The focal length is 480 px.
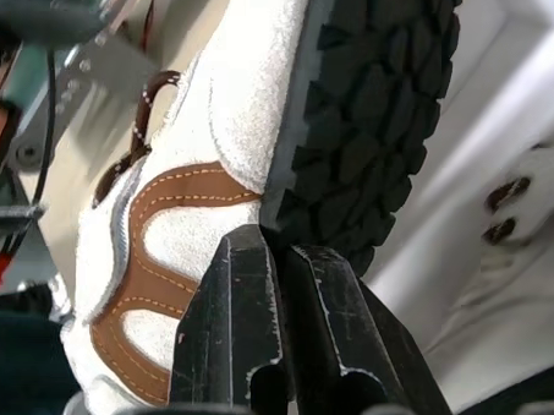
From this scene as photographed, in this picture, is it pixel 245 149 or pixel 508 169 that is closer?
pixel 245 149

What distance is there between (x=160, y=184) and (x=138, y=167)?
1.6 cm

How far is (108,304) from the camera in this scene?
12.5 cm

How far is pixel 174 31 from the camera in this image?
405mm

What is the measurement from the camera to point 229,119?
4.13 inches

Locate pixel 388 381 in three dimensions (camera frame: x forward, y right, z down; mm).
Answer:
(62, 14, 22)

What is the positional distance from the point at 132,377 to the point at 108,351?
1.0 cm

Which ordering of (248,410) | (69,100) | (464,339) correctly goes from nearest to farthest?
(248,410)
(464,339)
(69,100)

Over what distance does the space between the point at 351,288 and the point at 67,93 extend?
0.356m

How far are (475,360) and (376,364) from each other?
5.78 inches

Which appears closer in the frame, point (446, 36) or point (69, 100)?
point (446, 36)

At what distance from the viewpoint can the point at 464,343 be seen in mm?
196

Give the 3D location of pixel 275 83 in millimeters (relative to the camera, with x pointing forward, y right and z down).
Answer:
(101, 0, -25)

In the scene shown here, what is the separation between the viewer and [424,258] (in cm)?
22.1

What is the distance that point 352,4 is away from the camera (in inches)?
3.89

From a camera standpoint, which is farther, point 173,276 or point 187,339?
point 173,276

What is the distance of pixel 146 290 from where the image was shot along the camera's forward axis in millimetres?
120

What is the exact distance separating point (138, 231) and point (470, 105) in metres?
0.176

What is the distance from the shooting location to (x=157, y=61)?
40.6 centimetres

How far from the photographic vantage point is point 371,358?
0.210ft

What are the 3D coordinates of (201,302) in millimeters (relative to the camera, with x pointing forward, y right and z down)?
(74, -12, 15)

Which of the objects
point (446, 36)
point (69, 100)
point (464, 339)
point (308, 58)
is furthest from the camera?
point (69, 100)

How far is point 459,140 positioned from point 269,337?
195 mm
